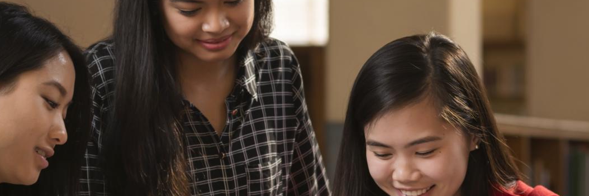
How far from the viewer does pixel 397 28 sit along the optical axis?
3.64 meters

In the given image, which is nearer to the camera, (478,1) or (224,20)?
(224,20)

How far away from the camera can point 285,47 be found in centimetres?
231

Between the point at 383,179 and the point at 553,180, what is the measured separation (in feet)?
9.96

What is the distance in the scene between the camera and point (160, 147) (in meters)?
2.02

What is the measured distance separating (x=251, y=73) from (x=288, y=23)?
5874 millimetres

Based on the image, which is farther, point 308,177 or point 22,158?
point 308,177

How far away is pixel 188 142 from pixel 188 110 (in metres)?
0.06

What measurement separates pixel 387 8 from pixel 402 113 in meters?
1.83

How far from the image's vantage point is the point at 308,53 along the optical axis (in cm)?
715

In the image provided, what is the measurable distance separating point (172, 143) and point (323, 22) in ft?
19.8

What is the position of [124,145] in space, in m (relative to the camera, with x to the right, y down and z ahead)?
(-0.29, 0.08, 2.02)

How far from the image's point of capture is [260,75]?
223 centimetres

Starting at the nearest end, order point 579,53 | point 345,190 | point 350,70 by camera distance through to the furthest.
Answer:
point 345,190
point 350,70
point 579,53

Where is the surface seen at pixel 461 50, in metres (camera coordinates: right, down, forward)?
(0.29, -0.08, 2.00)

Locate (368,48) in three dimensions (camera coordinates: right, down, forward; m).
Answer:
(0.24, -0.16, 3.64)

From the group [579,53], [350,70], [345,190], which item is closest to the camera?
[345,190]

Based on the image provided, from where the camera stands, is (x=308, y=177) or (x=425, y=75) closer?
(x=425, y=75)

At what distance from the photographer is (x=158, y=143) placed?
202cm

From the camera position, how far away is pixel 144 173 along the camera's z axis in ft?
6.58

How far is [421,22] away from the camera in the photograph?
3638 mm

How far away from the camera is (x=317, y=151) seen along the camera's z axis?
2334 mm

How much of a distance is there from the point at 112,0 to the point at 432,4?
1.11 m
